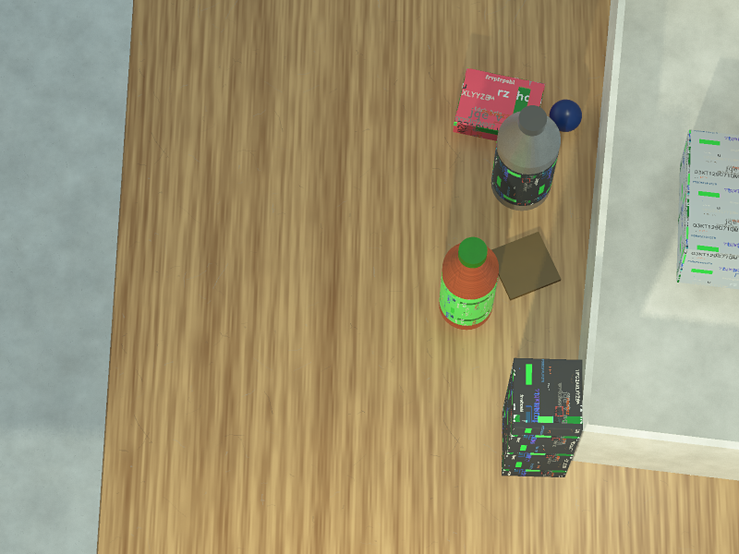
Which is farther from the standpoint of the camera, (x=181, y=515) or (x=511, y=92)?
(x=511, y=92)

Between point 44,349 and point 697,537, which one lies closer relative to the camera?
point 697,537

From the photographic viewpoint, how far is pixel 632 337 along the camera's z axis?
214.0 cm

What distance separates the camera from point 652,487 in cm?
208.5

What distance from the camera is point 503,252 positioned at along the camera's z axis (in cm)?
217.3

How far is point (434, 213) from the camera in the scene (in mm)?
2195

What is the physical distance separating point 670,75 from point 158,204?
24.11 inches

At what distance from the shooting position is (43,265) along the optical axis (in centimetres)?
308.6

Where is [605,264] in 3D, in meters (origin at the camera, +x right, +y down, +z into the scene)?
(0.265, -0.014, 2.170)

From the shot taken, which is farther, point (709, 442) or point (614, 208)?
point (614, 208)

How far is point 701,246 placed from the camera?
206.5 centimetres

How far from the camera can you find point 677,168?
7.250ft

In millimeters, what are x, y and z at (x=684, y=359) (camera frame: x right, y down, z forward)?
(347, 91, 2131)

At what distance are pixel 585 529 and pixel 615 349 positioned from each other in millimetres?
206

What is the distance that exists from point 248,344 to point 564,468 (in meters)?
0.376

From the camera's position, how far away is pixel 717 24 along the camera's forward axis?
89.49 inches

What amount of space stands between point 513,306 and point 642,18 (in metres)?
0.393
